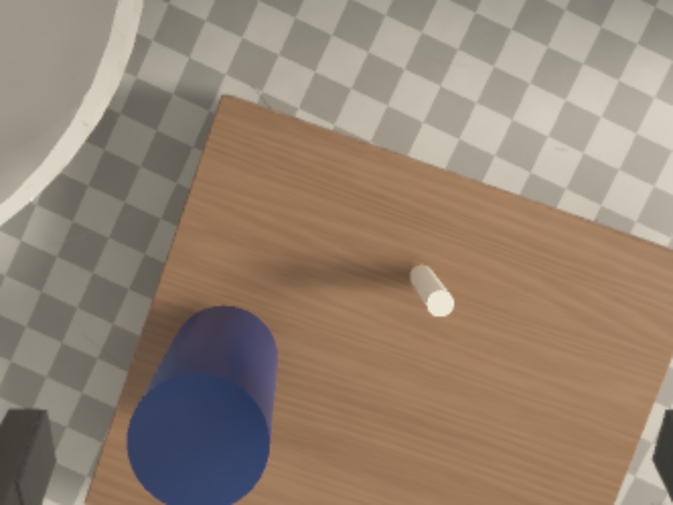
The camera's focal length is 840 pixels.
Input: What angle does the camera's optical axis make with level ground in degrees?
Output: 80°
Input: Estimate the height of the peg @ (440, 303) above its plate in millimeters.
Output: 33 mm
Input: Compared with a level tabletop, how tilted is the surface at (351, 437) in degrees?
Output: 0°
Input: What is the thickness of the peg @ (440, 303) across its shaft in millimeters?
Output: 7 mm
